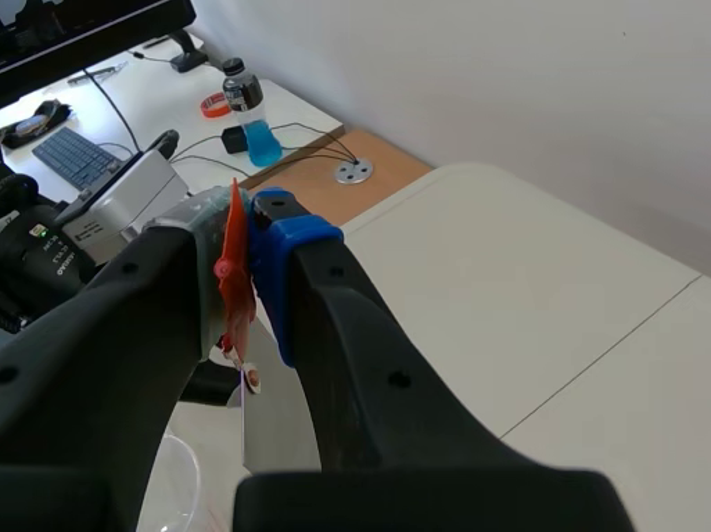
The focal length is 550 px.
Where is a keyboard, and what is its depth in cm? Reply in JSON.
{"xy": [69, 154], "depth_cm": 135.2}
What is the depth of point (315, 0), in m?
1.05
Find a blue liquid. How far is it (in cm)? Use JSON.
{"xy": [264, 150], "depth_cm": 111.1}
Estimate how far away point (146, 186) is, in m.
0.23
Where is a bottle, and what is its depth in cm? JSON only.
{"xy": [243, 89], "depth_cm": 100.9}
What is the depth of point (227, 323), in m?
0.12
